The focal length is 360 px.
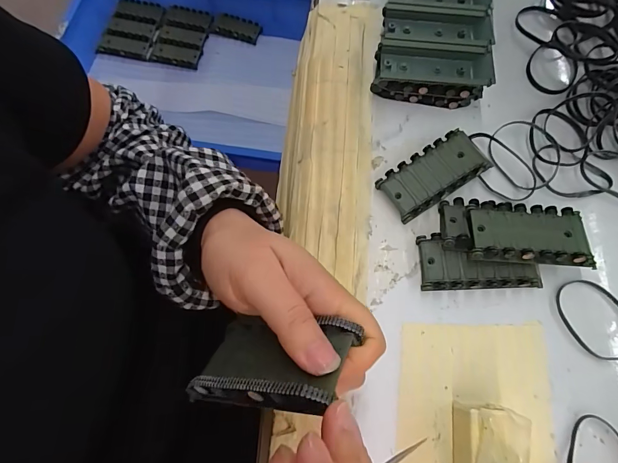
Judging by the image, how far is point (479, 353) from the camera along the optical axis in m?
0.258

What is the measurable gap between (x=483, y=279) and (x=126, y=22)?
2.677 ft

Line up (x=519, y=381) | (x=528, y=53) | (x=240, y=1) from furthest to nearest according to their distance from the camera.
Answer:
1. (x=240, y=1)
2. (x=528, y=53)
3. (x=519, y=381)

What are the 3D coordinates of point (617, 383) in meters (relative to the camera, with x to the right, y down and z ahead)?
(0.227, 0.112, 0.246)

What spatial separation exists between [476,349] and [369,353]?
0.126 metres

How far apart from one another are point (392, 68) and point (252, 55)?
49.7 centimetres

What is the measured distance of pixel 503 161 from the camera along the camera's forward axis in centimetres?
30.4

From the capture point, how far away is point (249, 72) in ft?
2.318

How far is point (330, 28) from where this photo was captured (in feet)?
1.199

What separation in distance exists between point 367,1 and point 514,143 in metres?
0.214

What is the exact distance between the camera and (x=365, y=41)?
35.6cm

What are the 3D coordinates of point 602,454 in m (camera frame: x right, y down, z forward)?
(0.202, 0.154, 0.232)

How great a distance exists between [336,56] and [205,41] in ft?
1.608

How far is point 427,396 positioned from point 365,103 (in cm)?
25.2

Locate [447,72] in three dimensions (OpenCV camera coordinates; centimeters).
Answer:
(12.2, -14.0, 30.9)

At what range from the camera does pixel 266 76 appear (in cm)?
70.3

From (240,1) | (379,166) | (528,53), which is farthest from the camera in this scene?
(240,1)

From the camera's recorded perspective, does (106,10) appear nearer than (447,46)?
No

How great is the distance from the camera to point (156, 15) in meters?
0.752

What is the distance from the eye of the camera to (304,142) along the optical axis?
1.045 feet

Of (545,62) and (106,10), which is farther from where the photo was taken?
(106,10)

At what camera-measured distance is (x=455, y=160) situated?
11.61 inches

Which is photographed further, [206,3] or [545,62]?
[206,3]
